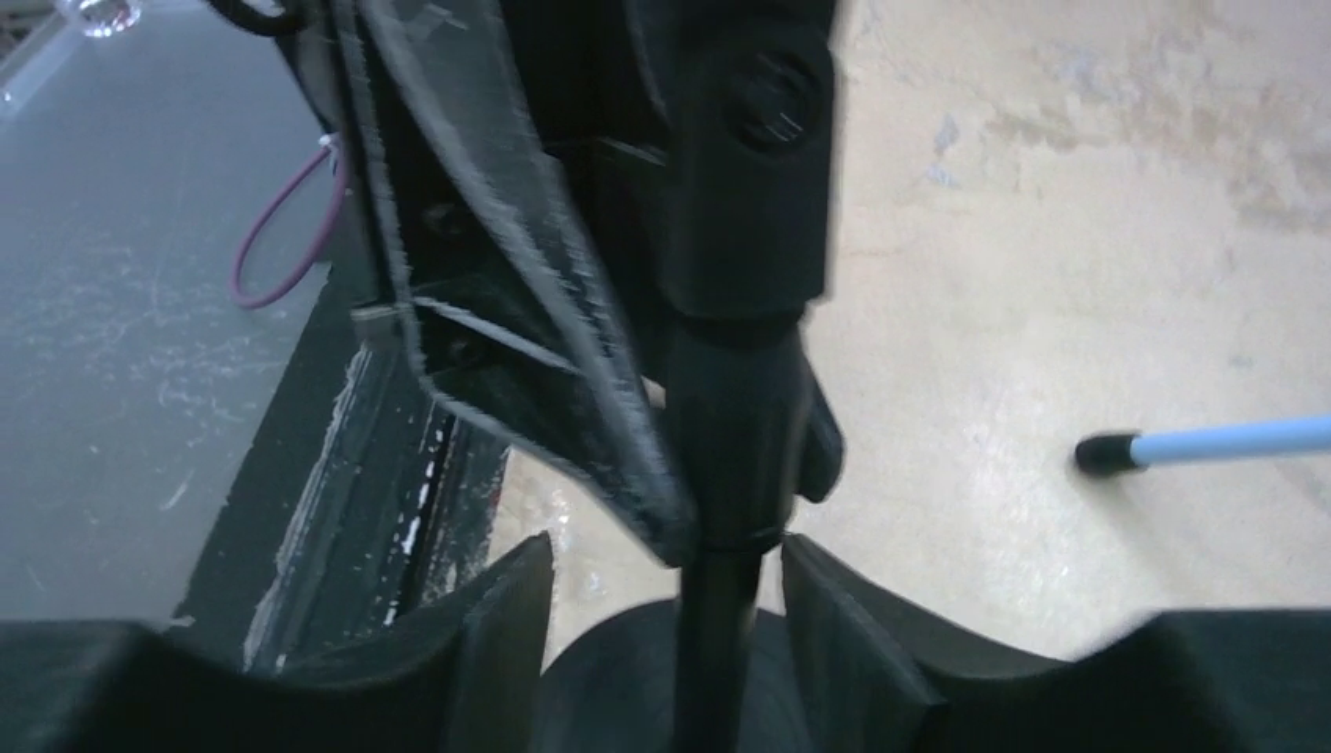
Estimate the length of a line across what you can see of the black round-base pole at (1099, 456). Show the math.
True size ≈ 2.4 cm
Opposite edges: (1076, 461), (1131, 450)
Size in the image = √((1131 - 1076)² + (461 - 450)²) = 56 px
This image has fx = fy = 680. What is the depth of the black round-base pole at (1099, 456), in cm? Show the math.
Distance from the camera = focal length × true size / size in the image = 680 × 2.4 / 56 = 29.1 cm
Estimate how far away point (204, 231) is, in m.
0.491
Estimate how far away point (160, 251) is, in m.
0.484
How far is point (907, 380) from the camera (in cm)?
35.4
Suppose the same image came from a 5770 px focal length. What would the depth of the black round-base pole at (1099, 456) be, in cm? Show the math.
Distance from the camera = focal length × true size / size in the image = 5770 × 2.4 / 56 = 247.3 cm
